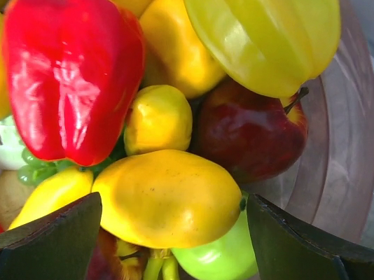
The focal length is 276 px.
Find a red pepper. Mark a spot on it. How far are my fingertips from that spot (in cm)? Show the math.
Where the fingertips would meet: at (172, 200), depth ≈ 14.9 cm
Red pepper: at (72, 77), depth ≈ 13.1 cm
Forward = object depth − fingertip depth = 13.1 − 14.9 = -1.8 cm
Right of the fingertips ≈ -4.7 cm
Down from the fingertips ≈ -6.1 cm
Straight-line distance = √(forward² + right² + down²) = √((-1.8)² + (-4.7)² + (-6.1)²) = 7.9 cm
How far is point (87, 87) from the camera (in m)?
0.134
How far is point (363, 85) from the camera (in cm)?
13.4
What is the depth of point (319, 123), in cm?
15.8
